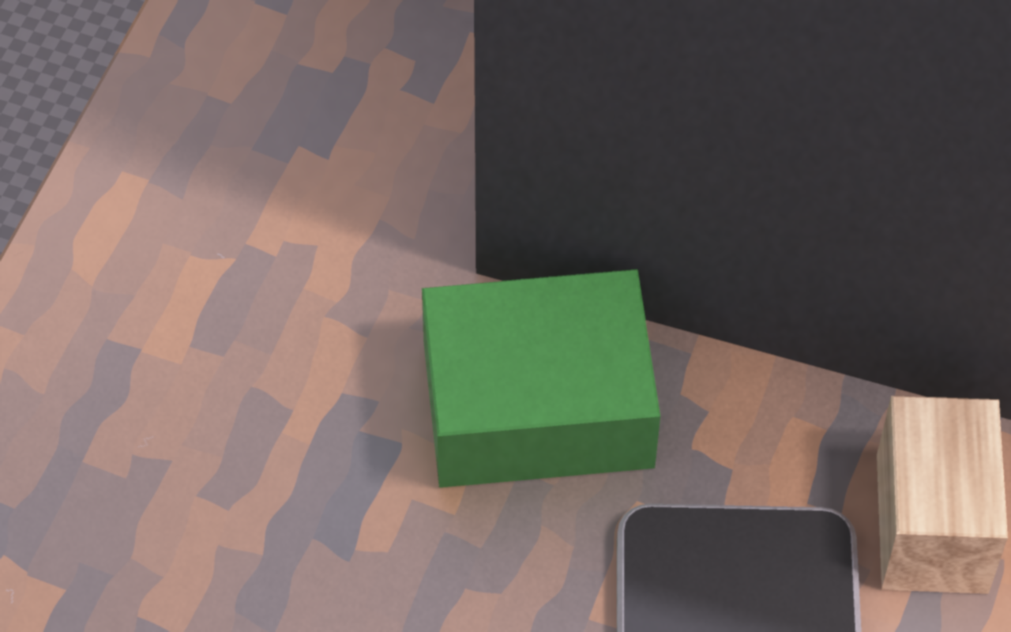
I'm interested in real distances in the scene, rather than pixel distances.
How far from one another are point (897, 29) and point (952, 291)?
0.400ft

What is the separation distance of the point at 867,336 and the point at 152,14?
28.8 cm

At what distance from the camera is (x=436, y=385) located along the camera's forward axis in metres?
0.869

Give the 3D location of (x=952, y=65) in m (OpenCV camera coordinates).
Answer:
(0.124, -0.070, 0.765)

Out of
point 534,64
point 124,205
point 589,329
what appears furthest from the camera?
point 124,205

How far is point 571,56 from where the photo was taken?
81.7 centimetres

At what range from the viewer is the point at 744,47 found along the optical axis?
2.585 feet

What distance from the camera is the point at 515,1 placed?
80.3 centimetres

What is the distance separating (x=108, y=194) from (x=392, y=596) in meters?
0.184

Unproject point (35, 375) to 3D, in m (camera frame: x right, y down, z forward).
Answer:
(-0.155, 0.020, 0.911)

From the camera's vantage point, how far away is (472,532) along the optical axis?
0.881m

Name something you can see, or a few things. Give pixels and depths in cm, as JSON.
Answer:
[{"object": "block", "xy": [941, 494], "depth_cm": 84.4}]

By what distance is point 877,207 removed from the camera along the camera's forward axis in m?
0.831

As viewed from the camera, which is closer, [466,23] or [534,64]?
[534,64]

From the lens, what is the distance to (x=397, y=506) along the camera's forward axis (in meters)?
0.886

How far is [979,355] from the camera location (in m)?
0.879

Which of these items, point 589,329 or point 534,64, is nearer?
point 534,64

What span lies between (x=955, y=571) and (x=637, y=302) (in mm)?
132
